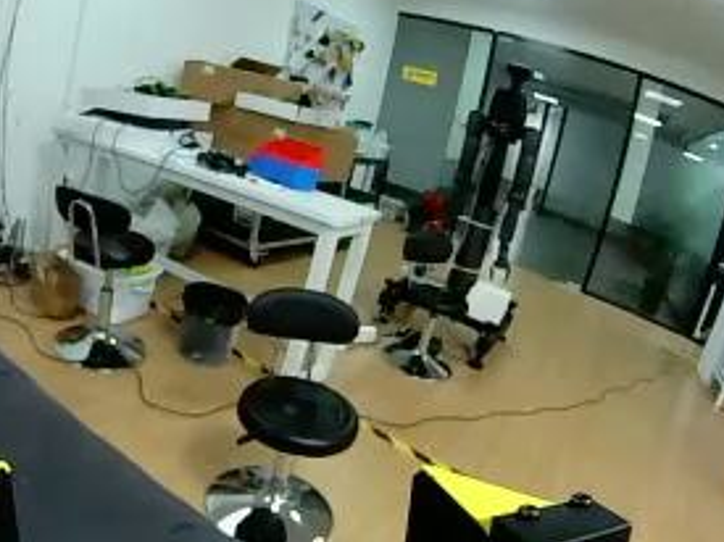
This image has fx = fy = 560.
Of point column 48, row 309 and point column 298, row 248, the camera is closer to point column 48, row 309.
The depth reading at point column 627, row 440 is 2.19 m.
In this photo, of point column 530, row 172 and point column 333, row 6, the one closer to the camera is point column 530, row 172.
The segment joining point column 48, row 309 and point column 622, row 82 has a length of 3.99 m.
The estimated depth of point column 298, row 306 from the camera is 1.38 m.
